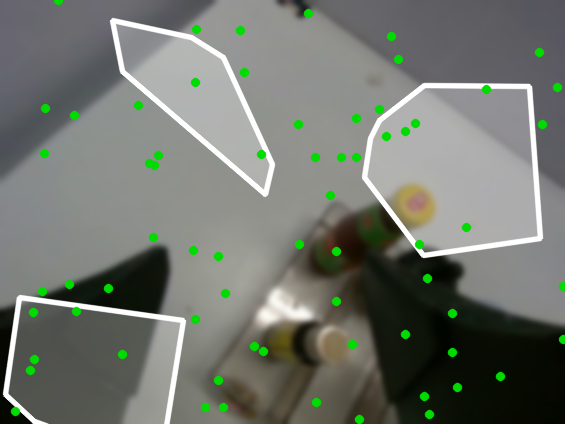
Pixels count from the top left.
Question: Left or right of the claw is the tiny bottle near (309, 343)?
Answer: Right

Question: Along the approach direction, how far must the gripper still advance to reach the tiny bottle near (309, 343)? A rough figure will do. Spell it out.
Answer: One centimetre

